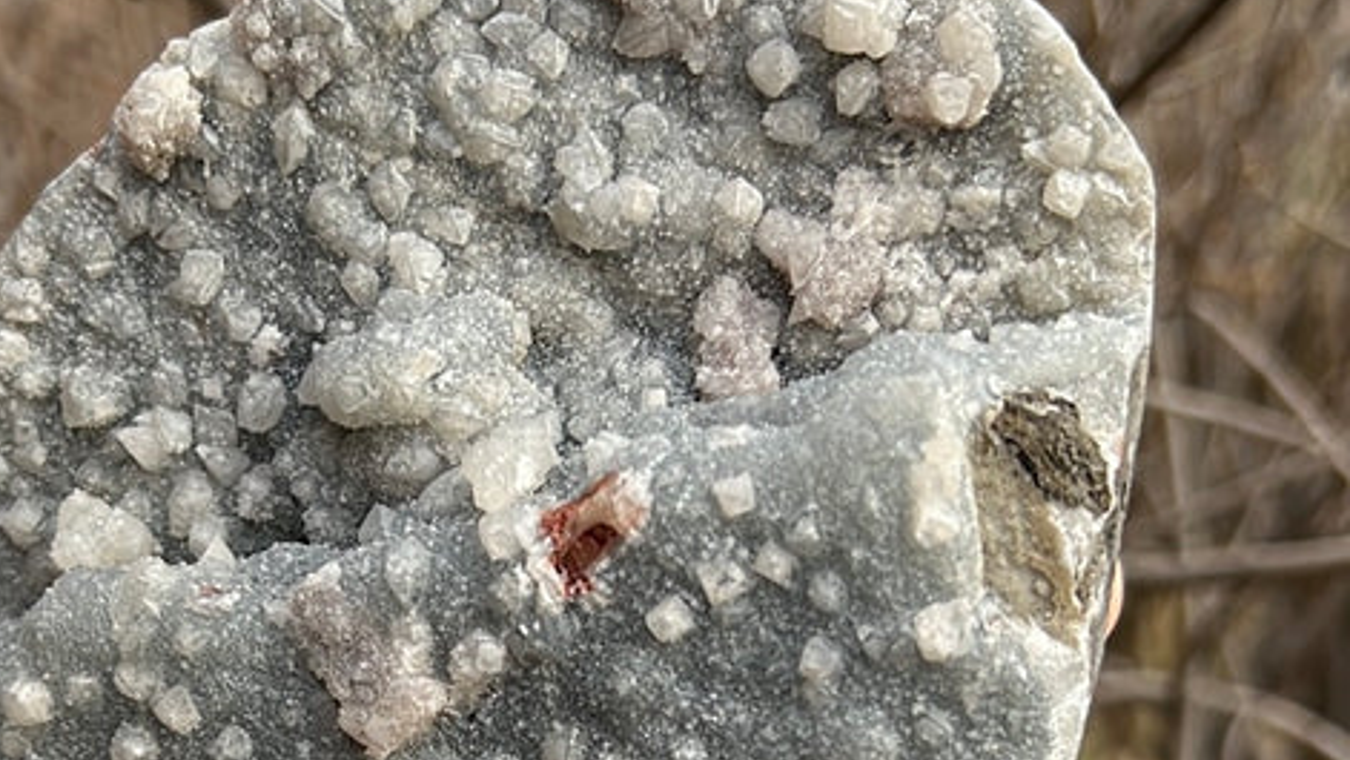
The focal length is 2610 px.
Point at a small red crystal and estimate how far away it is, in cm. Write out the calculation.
Location: (591, 529)
Edge pixels: (557, 575), (626, 480)
Span in the image = sqrt((626 - 557)^2 + (575 - 480)^2) = 117 px
Actual span ≈ 1.1 cm
Depth = focal length * actual span / span in the image = 2610 * 1.1 / 117 = 24.5 cm
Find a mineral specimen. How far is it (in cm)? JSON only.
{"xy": [508, 563], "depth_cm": 24.5}
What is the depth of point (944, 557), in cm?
23.5
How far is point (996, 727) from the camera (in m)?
0.24
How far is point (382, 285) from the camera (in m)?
0.26
